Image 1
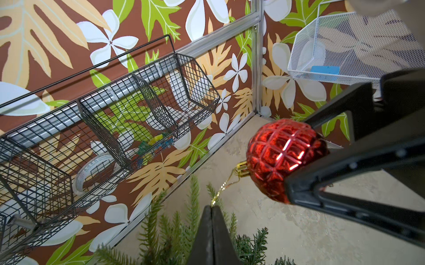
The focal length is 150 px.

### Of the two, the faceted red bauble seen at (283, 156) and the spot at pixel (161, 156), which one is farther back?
The spot at pixel (161, 156)

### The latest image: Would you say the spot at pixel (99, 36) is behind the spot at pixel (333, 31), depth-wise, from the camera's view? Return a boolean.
False

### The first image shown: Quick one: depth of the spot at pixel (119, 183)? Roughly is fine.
Approx. 446 mm

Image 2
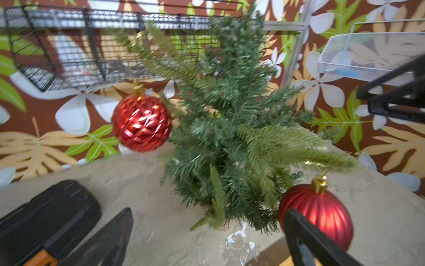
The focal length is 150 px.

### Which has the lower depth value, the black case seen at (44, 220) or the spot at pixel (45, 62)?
The black case seen at (44, 220)

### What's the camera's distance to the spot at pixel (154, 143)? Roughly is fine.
Approx. 146 mm

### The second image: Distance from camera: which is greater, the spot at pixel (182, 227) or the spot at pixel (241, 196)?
The spot at pixel (182, 227)

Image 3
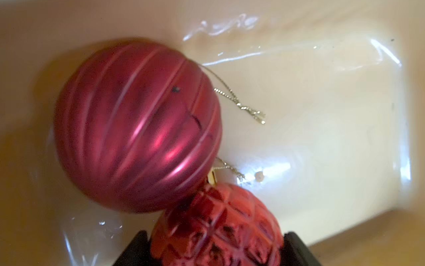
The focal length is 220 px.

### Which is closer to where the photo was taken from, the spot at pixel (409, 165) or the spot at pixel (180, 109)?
The spot at pixel (180, 109)

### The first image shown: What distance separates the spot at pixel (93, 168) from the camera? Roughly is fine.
Approx. 324 mm

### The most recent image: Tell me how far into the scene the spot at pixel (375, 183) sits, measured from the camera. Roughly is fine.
Approx. 152 mm

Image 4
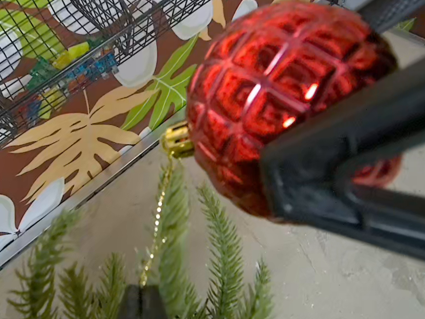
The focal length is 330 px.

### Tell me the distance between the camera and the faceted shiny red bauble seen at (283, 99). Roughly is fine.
Approx. 73 mm

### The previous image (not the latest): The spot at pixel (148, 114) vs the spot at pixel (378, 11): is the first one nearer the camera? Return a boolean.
True

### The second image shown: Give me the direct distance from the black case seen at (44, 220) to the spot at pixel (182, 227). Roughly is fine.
Approx. 277 mm

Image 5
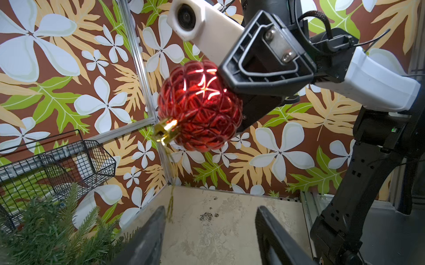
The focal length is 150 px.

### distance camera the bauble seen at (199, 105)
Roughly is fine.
Approx. 76 mm

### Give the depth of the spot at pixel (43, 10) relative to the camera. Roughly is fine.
Approx. 468 mm

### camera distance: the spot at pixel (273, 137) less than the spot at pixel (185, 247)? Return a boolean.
False

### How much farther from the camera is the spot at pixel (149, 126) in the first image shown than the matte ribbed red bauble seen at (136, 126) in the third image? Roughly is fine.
371 mm

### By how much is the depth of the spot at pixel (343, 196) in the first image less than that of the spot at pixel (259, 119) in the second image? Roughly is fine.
141 mm

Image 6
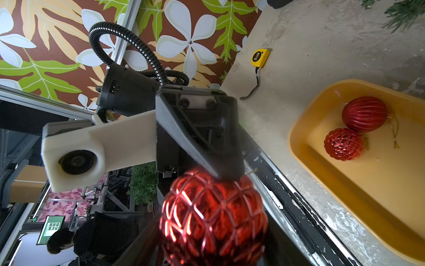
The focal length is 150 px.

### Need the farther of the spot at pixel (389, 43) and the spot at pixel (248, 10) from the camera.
The spot at pixel (248, 10)

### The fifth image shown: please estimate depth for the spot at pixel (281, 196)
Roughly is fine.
Approx. 716 mm

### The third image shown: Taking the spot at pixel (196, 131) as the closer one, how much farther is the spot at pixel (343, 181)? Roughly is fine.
Approx. 75 mm

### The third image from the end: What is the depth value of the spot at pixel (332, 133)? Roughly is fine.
Approx. 64 mm

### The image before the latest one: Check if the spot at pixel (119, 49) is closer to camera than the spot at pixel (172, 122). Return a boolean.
False

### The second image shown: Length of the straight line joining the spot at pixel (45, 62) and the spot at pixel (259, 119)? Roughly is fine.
Approx. 524 mm

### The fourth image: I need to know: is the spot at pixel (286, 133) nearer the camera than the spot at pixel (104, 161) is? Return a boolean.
True

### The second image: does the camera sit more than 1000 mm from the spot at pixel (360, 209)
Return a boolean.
False

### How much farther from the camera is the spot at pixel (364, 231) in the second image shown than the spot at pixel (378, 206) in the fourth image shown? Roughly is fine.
321 mm

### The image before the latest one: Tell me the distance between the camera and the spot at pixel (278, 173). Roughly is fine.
Approx. 684 mm

